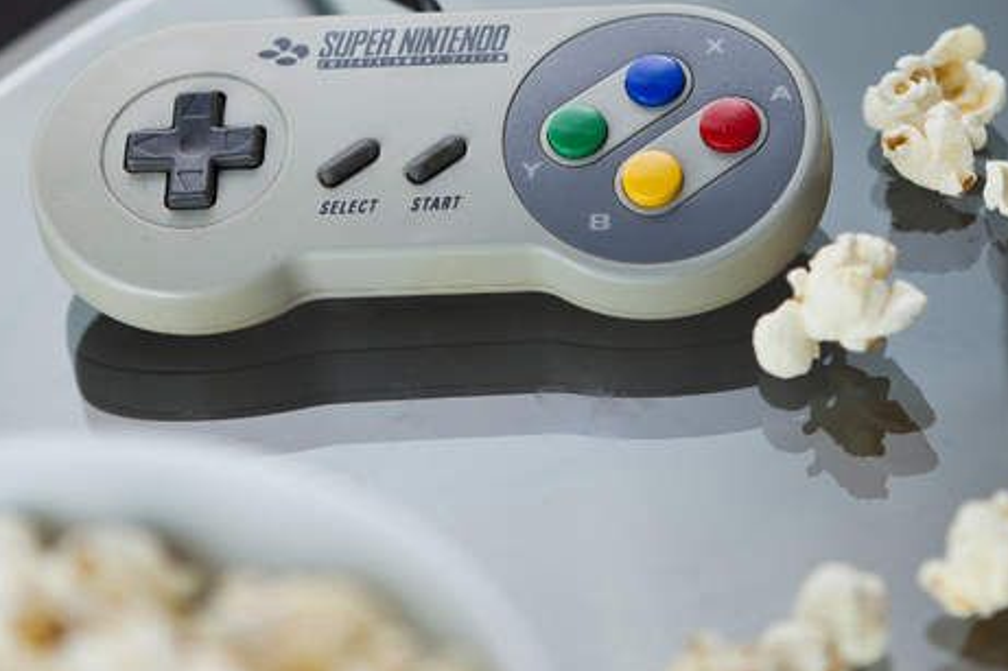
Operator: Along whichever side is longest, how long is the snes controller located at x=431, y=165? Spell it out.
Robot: Fourteen centimetres.
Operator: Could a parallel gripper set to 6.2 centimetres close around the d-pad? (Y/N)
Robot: Y.
